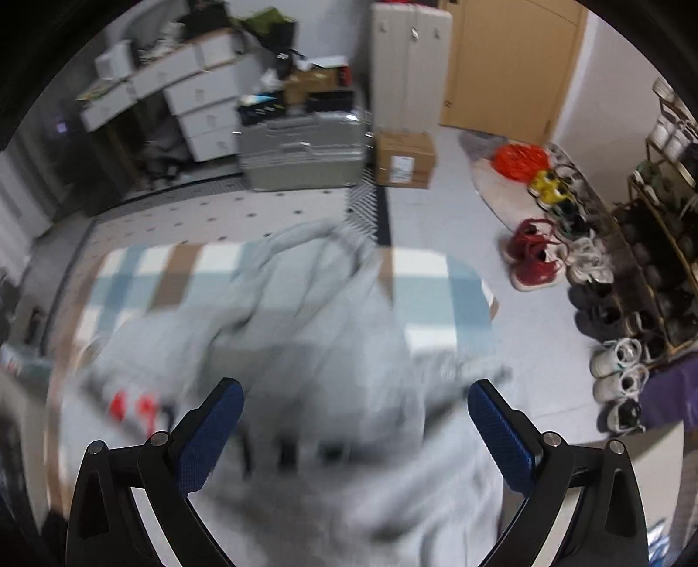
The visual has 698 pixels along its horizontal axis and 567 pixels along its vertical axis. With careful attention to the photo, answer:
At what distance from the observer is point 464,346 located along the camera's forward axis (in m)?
0.248

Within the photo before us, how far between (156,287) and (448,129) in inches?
62.61

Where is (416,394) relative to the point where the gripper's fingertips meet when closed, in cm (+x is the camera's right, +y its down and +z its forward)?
(5.2, 4.5, 9.8)

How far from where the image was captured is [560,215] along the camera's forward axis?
0.831 metres

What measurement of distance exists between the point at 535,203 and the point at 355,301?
3.669 feet

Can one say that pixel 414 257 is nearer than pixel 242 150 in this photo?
Yes

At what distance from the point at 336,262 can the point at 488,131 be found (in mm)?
1625

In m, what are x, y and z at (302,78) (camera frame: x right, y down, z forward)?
(-0.191, -0.803, 0.701)

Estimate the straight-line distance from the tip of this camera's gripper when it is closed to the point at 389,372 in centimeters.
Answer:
11.6

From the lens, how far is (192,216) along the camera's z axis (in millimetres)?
927

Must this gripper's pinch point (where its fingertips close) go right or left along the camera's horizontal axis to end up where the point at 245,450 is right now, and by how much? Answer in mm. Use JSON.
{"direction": "left", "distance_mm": 100}

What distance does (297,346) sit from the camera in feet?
0.822

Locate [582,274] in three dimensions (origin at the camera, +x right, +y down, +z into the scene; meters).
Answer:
(0.815, -0.103, 0.715)

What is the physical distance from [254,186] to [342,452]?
994mm

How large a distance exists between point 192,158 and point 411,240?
1221 mm

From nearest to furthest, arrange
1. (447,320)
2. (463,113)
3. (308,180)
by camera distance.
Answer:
(447,320), (308,180), (463,113)

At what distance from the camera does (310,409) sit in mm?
222

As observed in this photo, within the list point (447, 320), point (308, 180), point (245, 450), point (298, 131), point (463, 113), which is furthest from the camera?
point (463, 113)

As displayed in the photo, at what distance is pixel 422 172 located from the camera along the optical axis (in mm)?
892

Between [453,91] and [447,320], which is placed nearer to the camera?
[447,320]

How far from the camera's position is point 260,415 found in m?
0.218

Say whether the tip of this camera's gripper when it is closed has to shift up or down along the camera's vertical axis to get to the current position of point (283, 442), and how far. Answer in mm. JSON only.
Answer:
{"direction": "down", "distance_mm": 85}

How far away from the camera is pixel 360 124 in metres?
0.720

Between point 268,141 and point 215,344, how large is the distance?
786 millimetres

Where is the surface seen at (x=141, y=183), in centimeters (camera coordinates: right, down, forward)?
(-124.0, -68.5, 106.6)

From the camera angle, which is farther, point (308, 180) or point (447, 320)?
point (308, 180)

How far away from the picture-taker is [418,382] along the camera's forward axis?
9.17 inches
